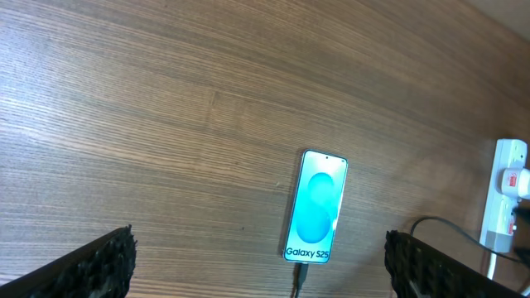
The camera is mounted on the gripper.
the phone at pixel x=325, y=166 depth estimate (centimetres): 36.0
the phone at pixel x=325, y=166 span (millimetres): 143
